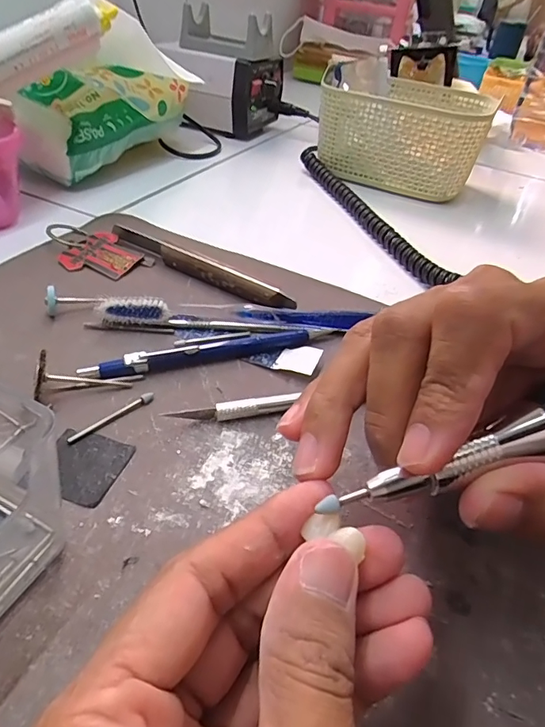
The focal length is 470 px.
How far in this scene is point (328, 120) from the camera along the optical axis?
0.46 meters

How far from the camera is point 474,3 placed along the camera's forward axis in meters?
2.04

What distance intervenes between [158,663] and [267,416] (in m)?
0.13

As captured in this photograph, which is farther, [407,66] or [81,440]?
[407,66]

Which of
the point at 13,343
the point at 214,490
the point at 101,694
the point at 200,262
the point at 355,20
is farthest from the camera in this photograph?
the point at 355,20

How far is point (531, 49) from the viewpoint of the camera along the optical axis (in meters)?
1.06

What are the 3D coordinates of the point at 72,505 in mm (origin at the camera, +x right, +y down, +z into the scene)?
(-76, 54, 181)

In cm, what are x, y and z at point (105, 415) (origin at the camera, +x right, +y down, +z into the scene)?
(-7.6, 2.3, 21.5)

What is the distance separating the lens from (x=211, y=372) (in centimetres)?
24.5

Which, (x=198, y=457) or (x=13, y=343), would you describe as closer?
(x=198, y=457)

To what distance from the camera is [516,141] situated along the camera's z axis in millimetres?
669

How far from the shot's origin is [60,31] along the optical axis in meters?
0.31

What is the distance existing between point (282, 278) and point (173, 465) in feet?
0.57

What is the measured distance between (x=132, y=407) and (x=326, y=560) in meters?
0.14

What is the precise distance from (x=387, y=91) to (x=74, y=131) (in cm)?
35.0

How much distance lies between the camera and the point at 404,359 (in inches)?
5.11

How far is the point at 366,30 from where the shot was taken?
959mm

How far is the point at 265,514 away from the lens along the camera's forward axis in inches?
4.78

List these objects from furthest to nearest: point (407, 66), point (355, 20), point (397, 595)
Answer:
point (355, 20) → point (407, 66) → point (397, 595)

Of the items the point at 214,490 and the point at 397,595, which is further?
the point at 214,490

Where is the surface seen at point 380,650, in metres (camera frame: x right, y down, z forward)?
(0.026, 0.068, 0.113)

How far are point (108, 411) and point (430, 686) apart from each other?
0.531 ft

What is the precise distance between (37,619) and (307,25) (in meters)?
1.03
